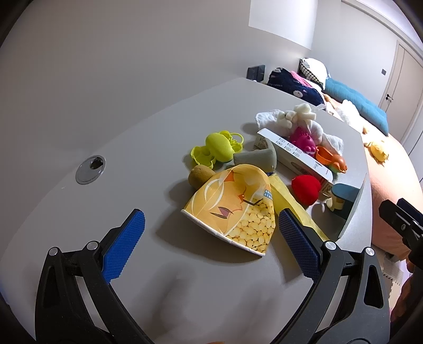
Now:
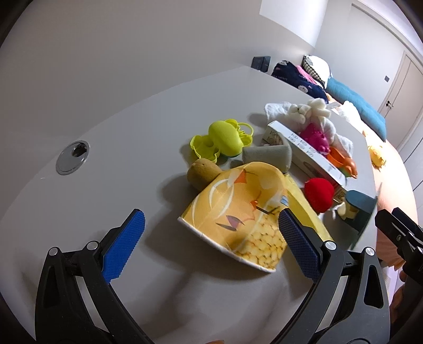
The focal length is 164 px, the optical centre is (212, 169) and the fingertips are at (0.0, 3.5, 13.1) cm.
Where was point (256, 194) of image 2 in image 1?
[242, 189]
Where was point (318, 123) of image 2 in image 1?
[305, 126]
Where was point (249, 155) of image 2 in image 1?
[238, 159]
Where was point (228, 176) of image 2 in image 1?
[219, 176]
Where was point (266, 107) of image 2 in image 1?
[257, 117]
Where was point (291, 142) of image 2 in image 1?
[278, 145]
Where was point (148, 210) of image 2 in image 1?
[156, 209]
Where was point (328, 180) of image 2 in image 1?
[314, 176]
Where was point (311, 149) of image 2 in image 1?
[297, 150]
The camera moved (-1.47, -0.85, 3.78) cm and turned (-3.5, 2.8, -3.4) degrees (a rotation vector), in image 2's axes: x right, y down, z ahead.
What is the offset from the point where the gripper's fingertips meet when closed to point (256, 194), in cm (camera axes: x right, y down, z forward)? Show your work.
Match in image 1: (242, 189)
Lens distortion: small
Corrected for the turn = (242, 189) rotated by (3.5, -2.8, 3.4) degrees = (233, 180)
Disparity in x = 233 − 256 = -23 px
Pixels from centre = 233 − 212 = 21 px
Depth = (focal length × move right − pixels from centre × move ahead) ÷ disparity = (164 × (-1.47) − 21 × 3.78) ÷ (-23) = (-241.08 − 79.38) ÷ (-23) = -320.46 ÷ (-23) = 13.9 cm
Right of the camera = (x − centre x) × depth ÷ focal length = (256 − 212) × 13.9 ÷ 164 = 3.7 cm
Down from the camera = (y − centre y) × depth ÷ focal length = (194 − 169) × 13.9 ÷ 164 = 2.1 cm
From the fingertips = (right, down, depth) − fingertips = (3.7, 2.1, 13.9) − (0.0, 3.5, 13.1) = (3.7, -1.4, 0.8) cm
Would closing now pinch that exact spot? maybe
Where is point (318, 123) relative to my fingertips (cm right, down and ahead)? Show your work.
Match in image 1: (305, 126)
Lens distortion: too large to triangulate
Estimated depth ≈ 22.6 cm
Right of the camera ≈ 17.9 cm
Down from the camera ≈ -7.6 cm
From the fingertips = (right, down, depth) − fingertips = (17.9, -7.6, 22.6) − (0.0, 3.5, 13.1) = (17.9, -11.1, 9.5) cm
Would closing now pinch that exact spot? no
